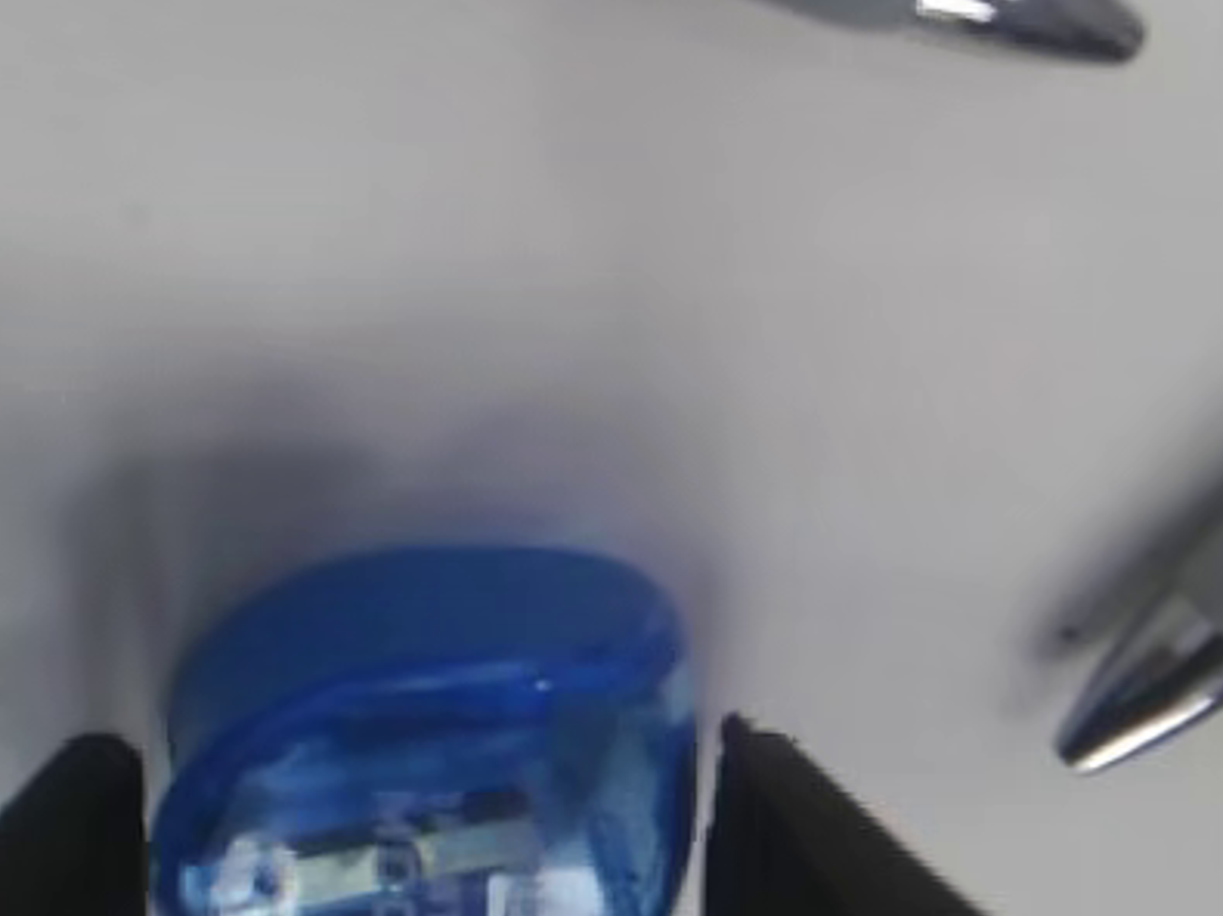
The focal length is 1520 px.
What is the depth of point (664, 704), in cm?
10.6
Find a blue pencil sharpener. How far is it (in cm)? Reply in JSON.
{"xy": [428, 812], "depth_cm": 10.5}
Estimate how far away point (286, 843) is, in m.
0.107
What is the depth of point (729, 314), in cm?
10.9
